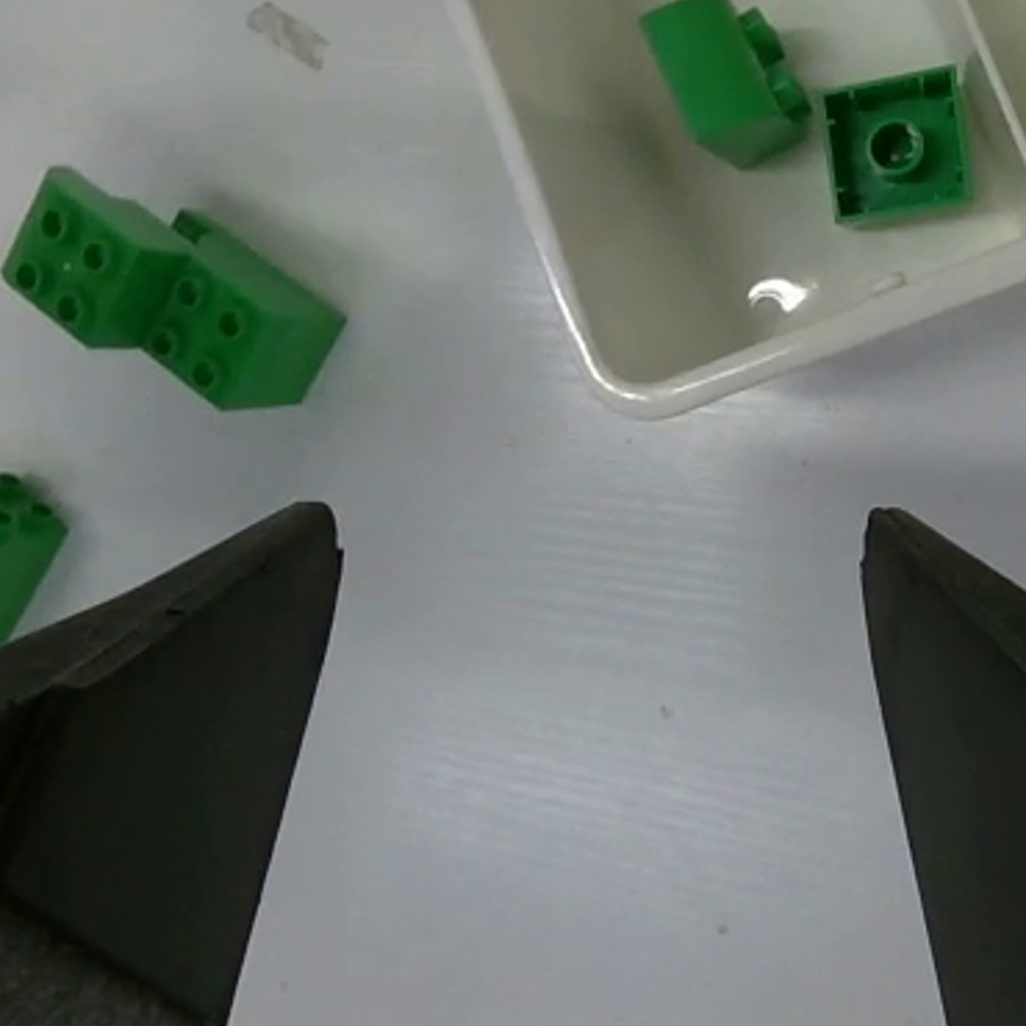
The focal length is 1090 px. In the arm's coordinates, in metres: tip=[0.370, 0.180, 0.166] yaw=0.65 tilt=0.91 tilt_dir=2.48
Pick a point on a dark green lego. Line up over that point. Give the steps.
Dark green lego: at (899, 148)
Where the gripper would land: (792, 463)
Offset right in the image ≈ 0.029 m
Offset up in the image ≈ 0.077 m
Image right, in the arm's axes = (cos(yaw), sin(yaw)) = (cos(0.65), sin(0.65)) = (0.796, 0.605)
Image up, in the arm's axes = (-sin(yaw), cos(yaw)) = (-0.605, 0.796)
Move = offset right · image right + offset up · image up = 0.029 · (0.796, 0.605) + 0.077 · (-0.605, 0.796) = (-0.024, 0.079) m
Goal = tip + move = (0.370, 0.180) + (-0.024, 0.079) = (0.346, 0.259) m
Length of the move = √((-0.024)² + 0.079²) = 0.083 m
Lined up before the move (within 0.02 m)? 0.083 ≥ 0.02, so no
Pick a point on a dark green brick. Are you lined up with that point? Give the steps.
Dark green brick: at (92, 259)
Where the gripper would land: (792, 463)
Offset right in the image ≈ -0.173 m
Offset up in the image ≈ 0.054 m
Image right, in the arm's axes = (cos(yaw), sin(yaw)) = (cos(0.65), sin(0.65)) = (0.796, 0.605)
Image up, in the arm's axes = (-sin(yaw), cos(yaw)) = (-0.605, 0.796)
Move = offset right · image right + offset up · image up = -0.173 · (0.796, 0.605) + 0.054 · (-0.605, 0.796) = (-0.170, -0.062) m
Goal = tip + move = (0.370, 0.180) + (-0.170, -0.062) = (0.200, 0.118) m
Length of the move = √((-0.170)² + (-0.062)²) = 0.181 m
Lined up (within 0.02 m)? 0.181 ≥ 0.02, so no
